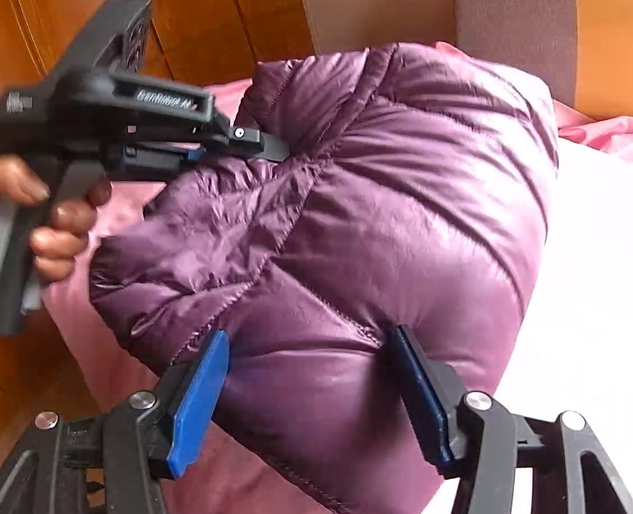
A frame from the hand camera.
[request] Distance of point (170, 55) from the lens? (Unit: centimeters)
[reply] About 109 centimetres.
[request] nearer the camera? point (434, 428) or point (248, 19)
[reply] It's point (434, 428).
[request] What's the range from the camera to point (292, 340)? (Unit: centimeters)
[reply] That's 12 centimetres.
